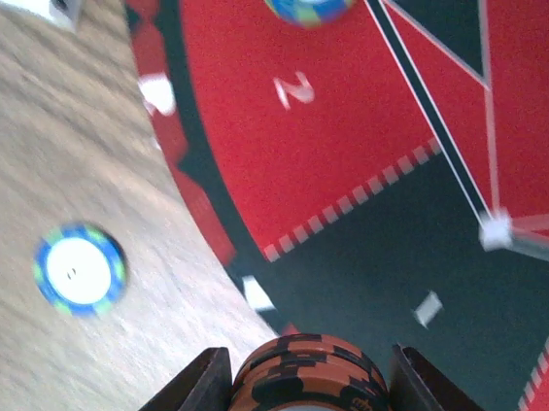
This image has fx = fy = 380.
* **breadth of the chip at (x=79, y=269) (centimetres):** 4.1
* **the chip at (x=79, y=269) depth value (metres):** 0.166
